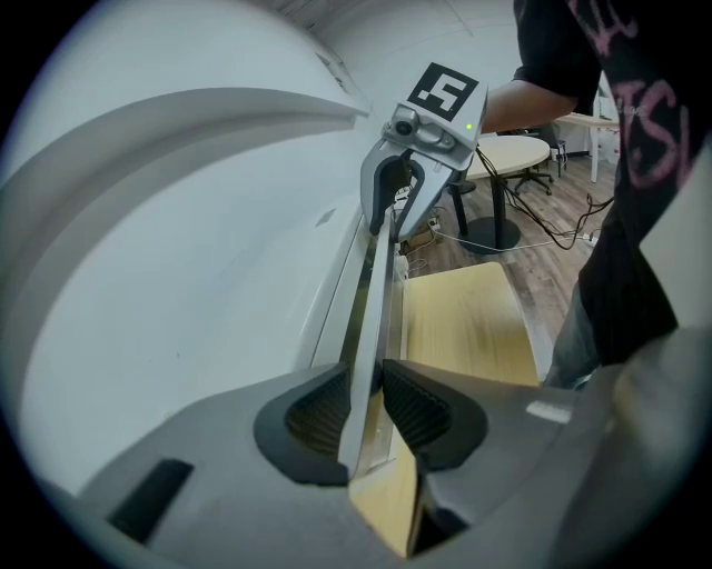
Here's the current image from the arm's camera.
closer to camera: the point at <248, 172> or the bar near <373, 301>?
the bar near <373, 301>

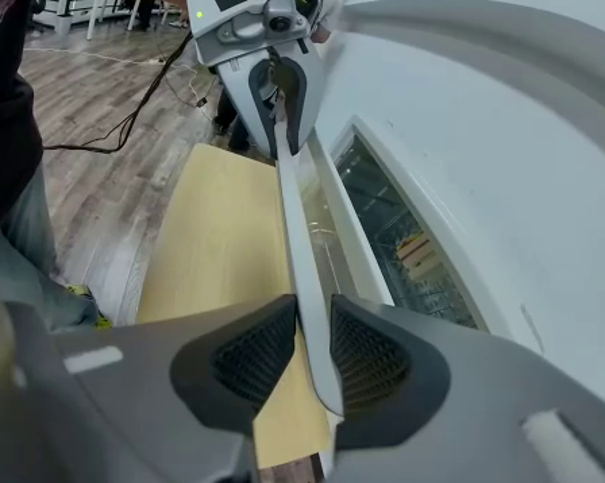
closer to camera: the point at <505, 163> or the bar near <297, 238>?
the bar near <297, 238>

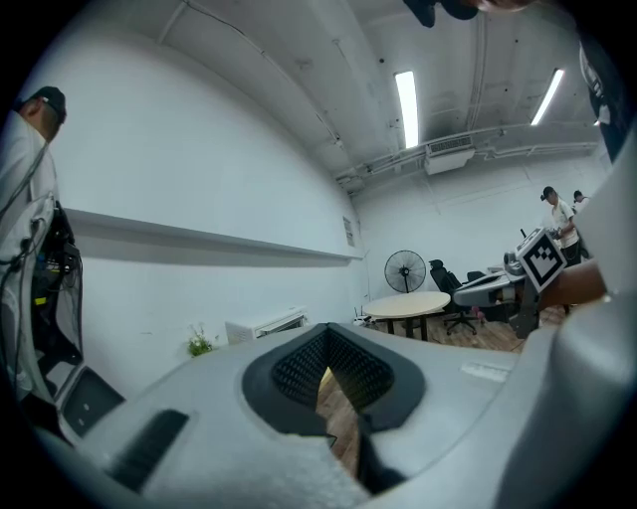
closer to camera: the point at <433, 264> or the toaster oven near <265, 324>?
the toaster oven near <265, 324>

